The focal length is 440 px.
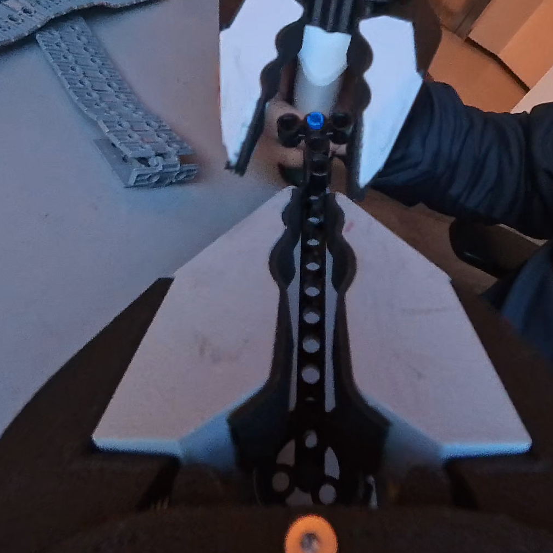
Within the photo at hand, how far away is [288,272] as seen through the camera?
112mm

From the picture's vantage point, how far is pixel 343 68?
21.7 cm

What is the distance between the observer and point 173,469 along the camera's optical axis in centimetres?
6.6

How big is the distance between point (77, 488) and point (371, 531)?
0.04 m

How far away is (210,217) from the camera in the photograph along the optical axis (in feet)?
0.81

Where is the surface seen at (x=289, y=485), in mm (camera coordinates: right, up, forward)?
(4, -50, 115)

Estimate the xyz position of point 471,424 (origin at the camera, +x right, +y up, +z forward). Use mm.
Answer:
(30, -22, 67)

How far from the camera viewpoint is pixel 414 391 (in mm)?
72

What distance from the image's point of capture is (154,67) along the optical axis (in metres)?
0.32

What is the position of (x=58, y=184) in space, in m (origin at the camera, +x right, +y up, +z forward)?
(-0.099, 0.045, 0.213)

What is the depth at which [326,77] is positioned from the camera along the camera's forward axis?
219 mm

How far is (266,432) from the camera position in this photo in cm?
7.6

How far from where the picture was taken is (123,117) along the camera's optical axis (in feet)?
0.81
